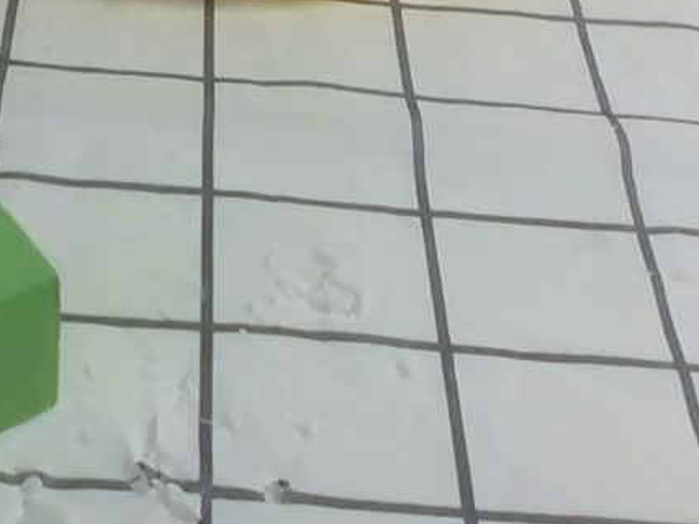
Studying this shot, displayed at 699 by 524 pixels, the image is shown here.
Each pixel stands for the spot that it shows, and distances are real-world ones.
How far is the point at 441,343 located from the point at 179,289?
53 millimetres

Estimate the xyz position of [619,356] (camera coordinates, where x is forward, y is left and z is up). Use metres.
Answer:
(0.302, -0.053, -0.019)

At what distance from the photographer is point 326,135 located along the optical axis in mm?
335

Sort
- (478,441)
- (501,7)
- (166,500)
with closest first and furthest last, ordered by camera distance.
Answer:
1. (166,500)
2. (478,441)
3. (501,7)

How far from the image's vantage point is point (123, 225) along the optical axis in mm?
303

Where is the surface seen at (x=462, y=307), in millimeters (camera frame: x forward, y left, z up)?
(304, -23, -9)

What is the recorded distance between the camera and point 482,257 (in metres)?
0.32

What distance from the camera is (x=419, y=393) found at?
28.5 centimetres

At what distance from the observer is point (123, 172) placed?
12.37 inches

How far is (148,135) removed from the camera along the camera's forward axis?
1.065 ft

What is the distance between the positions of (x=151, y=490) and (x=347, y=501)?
3.5 cm

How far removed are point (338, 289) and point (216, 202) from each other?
0.111ft

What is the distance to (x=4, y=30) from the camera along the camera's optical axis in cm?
34.2

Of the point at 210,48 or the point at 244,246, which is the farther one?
the point at 210,48

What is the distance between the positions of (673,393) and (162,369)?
0.10m

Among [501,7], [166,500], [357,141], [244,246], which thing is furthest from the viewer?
[501,7]

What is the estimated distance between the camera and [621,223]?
1.085ft

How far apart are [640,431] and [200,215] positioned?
98mm

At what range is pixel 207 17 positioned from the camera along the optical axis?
36.0 centimetres

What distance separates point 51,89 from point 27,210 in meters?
0.04

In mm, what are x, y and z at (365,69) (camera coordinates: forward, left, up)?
(355, -4, 46)

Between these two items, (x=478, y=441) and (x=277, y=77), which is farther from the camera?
(x=277, y=77)

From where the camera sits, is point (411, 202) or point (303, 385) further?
point (411, 202)
